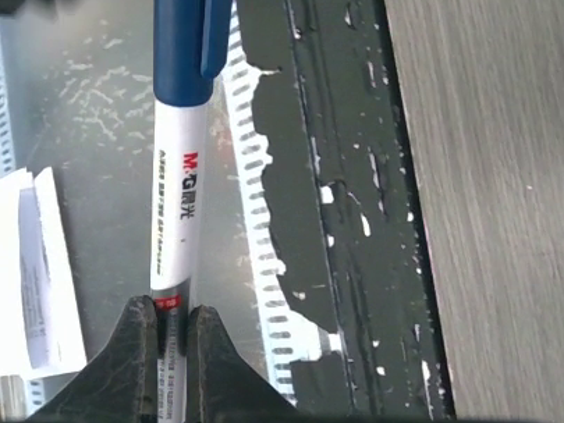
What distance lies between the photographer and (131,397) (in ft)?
0.276

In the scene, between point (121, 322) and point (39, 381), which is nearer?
point (121, 322)

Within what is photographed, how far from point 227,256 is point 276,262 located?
46 millimetres

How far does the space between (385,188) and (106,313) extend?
0.308 m

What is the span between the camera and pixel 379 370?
376mm

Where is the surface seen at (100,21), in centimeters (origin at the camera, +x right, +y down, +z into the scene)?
(-16.8, -17.6, 54.7)

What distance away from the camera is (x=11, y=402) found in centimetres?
69.3

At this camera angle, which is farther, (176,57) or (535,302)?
(535,302)

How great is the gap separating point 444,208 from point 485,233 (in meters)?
0.026

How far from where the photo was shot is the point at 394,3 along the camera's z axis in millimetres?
367

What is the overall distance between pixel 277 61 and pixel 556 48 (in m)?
0.170

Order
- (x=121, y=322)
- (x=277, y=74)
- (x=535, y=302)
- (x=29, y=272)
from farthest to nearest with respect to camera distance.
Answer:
(x=29, y=272)
(x=277, y=74)
(x=535, y=302)
(x=121, y=322)

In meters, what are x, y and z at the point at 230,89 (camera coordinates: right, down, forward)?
(-0.039, -0.089, 0.446)

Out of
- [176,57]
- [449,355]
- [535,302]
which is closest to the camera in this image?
[176,57]

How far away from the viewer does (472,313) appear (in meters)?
0.341

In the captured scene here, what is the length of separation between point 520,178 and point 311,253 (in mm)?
134

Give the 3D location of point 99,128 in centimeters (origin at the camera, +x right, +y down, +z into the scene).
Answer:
(-17.1, -7.8, 55.2)

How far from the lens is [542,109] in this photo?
0.319 metres

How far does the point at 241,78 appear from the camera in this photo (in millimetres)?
439

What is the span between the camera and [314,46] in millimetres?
402

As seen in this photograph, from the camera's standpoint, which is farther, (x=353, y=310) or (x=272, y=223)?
(x=272, y=223)

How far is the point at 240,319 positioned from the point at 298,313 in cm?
5.6

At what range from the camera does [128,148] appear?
1.717ft
